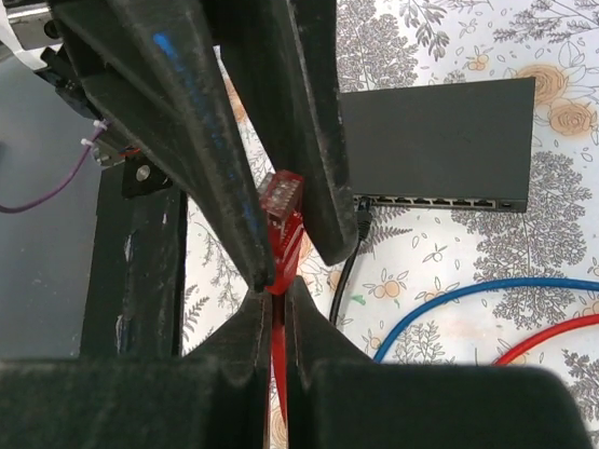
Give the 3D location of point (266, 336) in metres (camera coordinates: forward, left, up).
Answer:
(0.091, 0.007, -0.024)

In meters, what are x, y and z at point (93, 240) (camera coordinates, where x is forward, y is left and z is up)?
(0.488, 0.242, -0.018)

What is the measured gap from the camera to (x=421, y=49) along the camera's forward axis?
0.40 metres

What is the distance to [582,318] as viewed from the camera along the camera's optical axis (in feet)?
0.88

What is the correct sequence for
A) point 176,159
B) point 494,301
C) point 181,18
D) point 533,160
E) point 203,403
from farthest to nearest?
point 533,160
point 494,301
point 176,159
point 181,18
point 203,403

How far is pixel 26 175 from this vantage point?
0.60 m

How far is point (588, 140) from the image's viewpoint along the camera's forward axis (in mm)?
310

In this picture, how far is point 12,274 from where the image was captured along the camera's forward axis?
1.728ft

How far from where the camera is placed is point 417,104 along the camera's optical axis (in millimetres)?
349

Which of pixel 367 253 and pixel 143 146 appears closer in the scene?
pixel 143 146

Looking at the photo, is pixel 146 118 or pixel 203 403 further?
pixel 146 118

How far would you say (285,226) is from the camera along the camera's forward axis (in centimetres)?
9.7

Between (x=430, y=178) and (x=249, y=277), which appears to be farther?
(x=430, y=178)

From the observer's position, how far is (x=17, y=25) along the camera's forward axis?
0.11m

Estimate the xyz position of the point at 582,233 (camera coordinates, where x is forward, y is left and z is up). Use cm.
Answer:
(29.0, -19.1, -0.6)

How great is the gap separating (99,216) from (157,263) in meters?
0.12

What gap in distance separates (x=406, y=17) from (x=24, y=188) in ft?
1.79

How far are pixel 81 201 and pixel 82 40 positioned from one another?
0.47m

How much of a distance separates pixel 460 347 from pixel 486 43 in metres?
0.26

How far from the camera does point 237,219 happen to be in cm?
8.2

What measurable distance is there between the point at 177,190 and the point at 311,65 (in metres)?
0.41

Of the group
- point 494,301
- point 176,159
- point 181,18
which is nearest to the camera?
point 181,18

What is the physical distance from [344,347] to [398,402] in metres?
0.05
